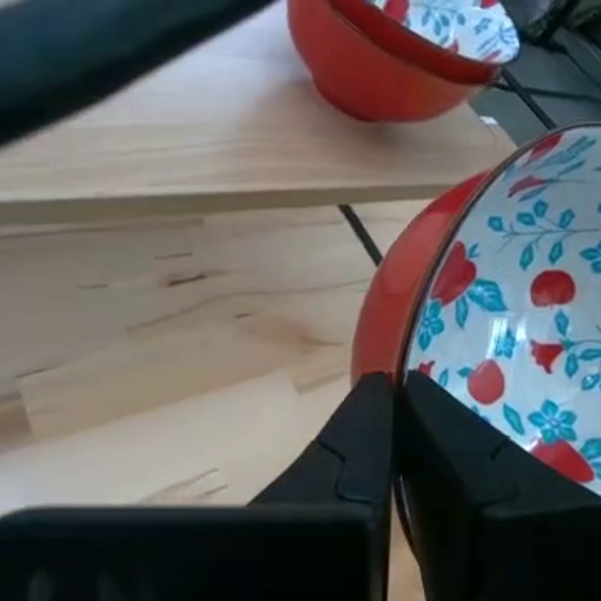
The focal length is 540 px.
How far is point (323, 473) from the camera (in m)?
0.065
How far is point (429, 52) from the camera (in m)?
0.226
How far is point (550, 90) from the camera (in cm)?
373.1
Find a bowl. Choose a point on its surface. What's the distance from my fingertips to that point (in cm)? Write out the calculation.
Where the fingertips would meet: pixel (397, 400), depth ~ 11.0 cm
Bowl: pixel (371, 84), depth ~ 24.7 cm
Ahead = object depth - fingertip depth = 24.7 - 11.0 = 13.7 cm
Right of the fingertips ~ 0.1 cm
Down from the fingertips ~ -12.0 cm
Straight-line distance = sqrt(ahead**2 + right**2 + down**2) = sqrt(13.7**2 + 0.1**2 + (-12.0)**2) = 18.2 cm
